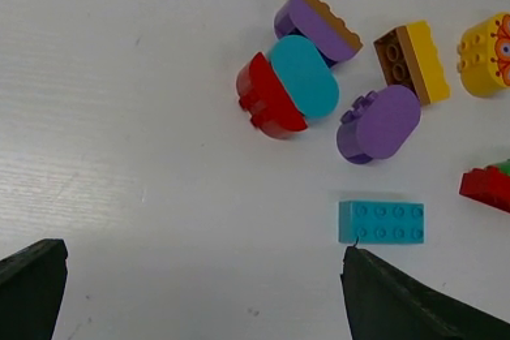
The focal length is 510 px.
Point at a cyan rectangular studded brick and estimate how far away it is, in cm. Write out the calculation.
Position in the image: (365, 220)
Edges: (339, 221), (422, 223)
Apparent span = sqrt((422 - 339)^2 + (223 - 221)^2) = 83 px
True span: about 6.6 cm
Distance from the camera = focal length * true span / apparent span = 510 * 6.6 / 83 = 40.6 cm
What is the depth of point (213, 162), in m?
0.372
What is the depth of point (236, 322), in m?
0.369
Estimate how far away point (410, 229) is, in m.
0.390
